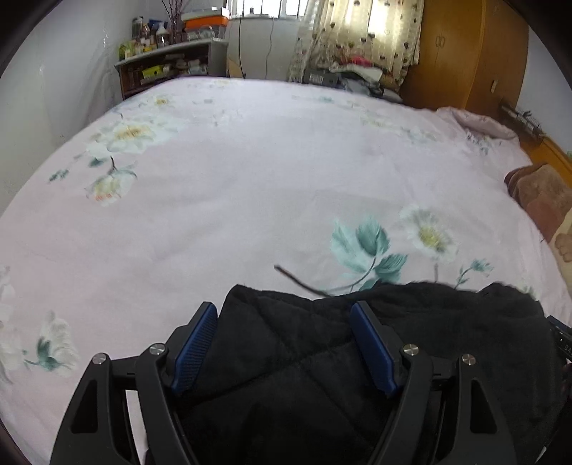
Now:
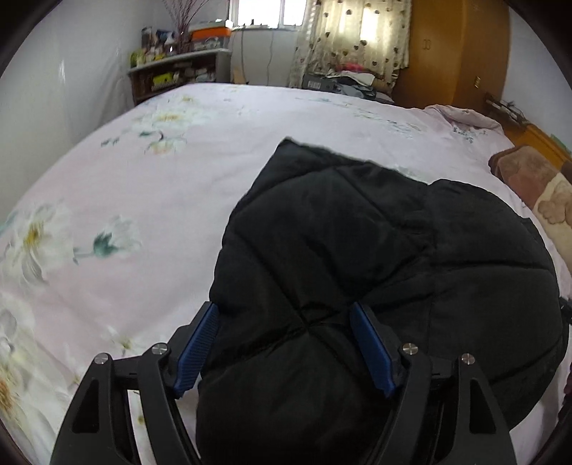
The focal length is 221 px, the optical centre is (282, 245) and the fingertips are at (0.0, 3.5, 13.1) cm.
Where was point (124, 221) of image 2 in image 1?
[59, 325]
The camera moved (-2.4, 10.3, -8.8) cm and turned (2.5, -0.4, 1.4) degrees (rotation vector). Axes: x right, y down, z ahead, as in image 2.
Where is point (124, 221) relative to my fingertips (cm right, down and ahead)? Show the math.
In image 1: (59, 325)
Lens distortion: too large to triangulate
Estimated depth ≈ 19.2 cm
Right of the camera ≈ -16.9 cm
Down from the camera ≈ -2.6 cm
Offset = (right, down, depth) − fingertips = (-16.9, -2.6, 19.2) − (0.0, 3.5, 13.1) = (-16.9, -6.1, 6.1) cm
Between the fingers? no
